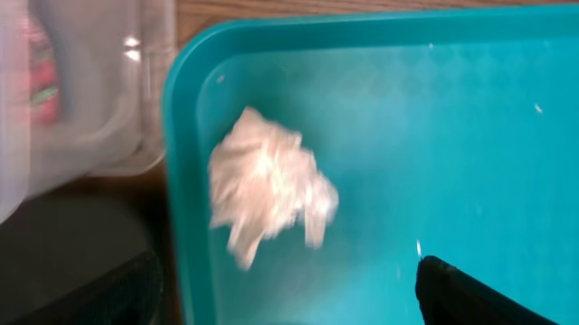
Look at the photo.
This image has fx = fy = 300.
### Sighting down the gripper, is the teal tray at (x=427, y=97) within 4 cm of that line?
No

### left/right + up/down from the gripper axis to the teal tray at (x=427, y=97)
0.08 m right, then 0.03 m up

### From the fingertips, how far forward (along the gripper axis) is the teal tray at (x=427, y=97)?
Approximately 0.10 m

